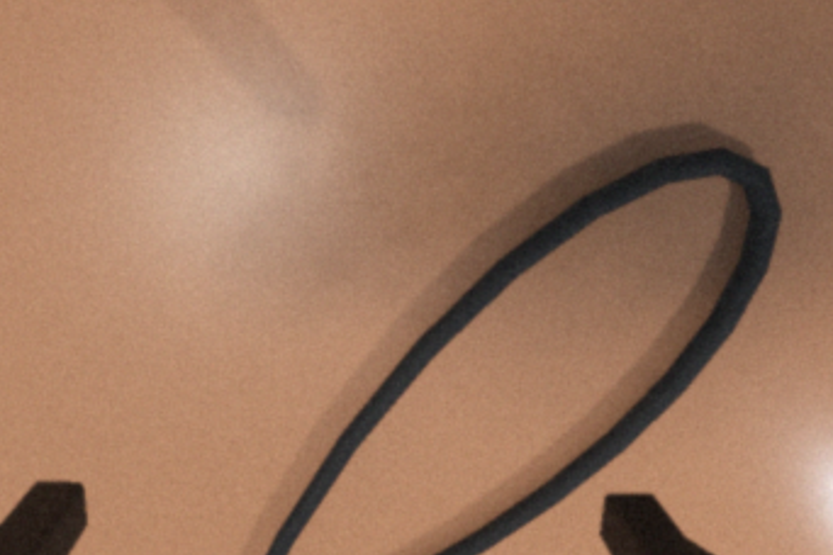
fingertip plane to the surface at <483, 505> (cm) = 6.1
fingertip plane to the surface at <407, 62> (cm) = 5.0
side shift to align with the surface at <483, 505> (cm; use signs: + is left) = -3.7
